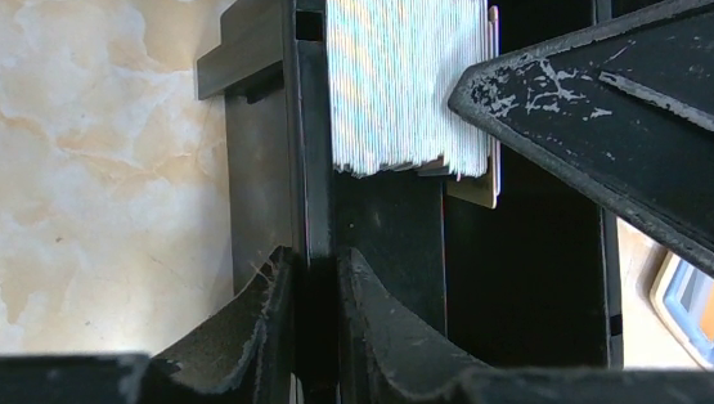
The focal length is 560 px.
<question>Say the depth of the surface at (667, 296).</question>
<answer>34.8 centimetres.</answer>
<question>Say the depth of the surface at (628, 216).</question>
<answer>12.1 centimetres.</answer>
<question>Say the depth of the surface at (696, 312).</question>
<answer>36.7 centimetres.</answer>
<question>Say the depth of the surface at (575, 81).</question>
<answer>13.1 centimetres.</answer>
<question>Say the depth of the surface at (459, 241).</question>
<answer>23.6 centimetres.</answer>
